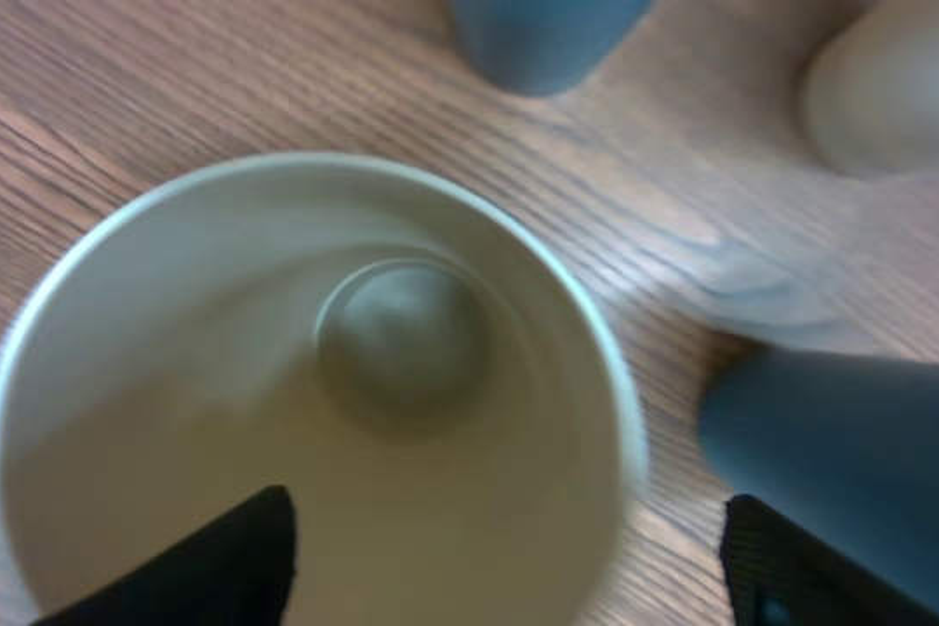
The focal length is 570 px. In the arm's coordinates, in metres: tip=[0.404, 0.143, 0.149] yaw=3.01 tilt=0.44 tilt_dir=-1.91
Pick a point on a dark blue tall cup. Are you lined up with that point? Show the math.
Dark blue tall cup: at (903, 454)
Where the gripper would land: (478, 386)
Gap right in the image ≈ 0.096 m
Gap up in the image ≈ 0.001 m
Image right, in the arm's axes = (cos(yaw), sin(yaw)) = (cos(3.01), sin(3.01)) = (-0.991, 0.131)
Image up, in the arm's axes = (-sin(yaw), cos(yaw)) = (-0.131, -0.991)
Move = gap right × image right + gap up × image up = 0.096 × (-0.991, 0.131) + 0.001 × (-0.131, -0.991) = (-0.095, 0.012) m
New position = tip + move = (0.404, 0.143) + (-0.095, 0.012) = (0.309, 0.155) m
Length of the move = √((-0.095)² + 0.012²) = 0.096 m
Lined up (within 0.02 m)? 0.096 ≥ 0.02, so no
